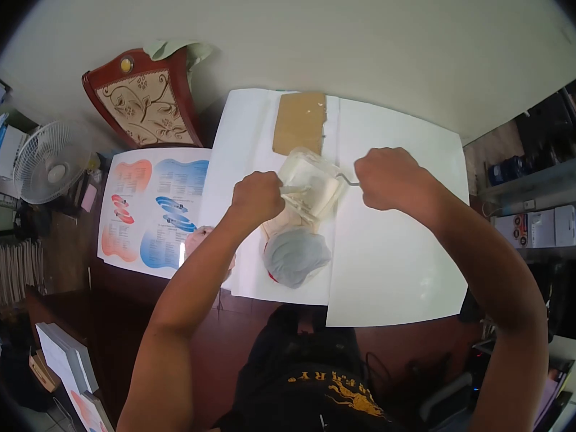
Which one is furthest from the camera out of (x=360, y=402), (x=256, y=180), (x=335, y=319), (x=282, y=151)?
(x=282, y=151)

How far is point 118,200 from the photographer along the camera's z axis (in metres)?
0.777

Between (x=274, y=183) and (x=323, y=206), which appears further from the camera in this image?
(x=323, y=206)

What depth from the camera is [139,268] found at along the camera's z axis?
0.738 meters

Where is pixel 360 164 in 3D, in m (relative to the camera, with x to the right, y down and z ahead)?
(0.099, -0.071, 0.286)

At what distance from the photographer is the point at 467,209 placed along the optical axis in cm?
18.1

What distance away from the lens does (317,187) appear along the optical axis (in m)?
0.582

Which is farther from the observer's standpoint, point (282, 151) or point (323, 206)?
point (282, 151)

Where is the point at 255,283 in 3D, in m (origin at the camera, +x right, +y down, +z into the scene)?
(-0.083, 0.173, 0.547)

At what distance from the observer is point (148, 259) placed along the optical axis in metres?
0.740

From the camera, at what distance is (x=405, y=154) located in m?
0.256

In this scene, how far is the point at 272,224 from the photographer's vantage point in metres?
0.569

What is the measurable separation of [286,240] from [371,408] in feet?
1.390

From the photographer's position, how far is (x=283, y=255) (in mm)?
552

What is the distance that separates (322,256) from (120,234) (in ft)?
2.747

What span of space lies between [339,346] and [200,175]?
0.748 metres

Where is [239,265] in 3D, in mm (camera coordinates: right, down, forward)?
(-128, 128, 558)

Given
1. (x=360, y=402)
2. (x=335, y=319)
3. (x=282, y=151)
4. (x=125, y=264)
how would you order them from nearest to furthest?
(x=360, y=402), (x=335, y=319), (x=282, y=151), (x=125, y=264)

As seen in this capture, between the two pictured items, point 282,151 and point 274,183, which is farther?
point 282,151

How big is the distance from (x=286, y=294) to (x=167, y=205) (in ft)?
1.869

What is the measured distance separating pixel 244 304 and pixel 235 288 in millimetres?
729

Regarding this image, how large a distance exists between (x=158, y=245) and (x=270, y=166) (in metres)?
0.541

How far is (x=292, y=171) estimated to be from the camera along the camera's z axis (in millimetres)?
596
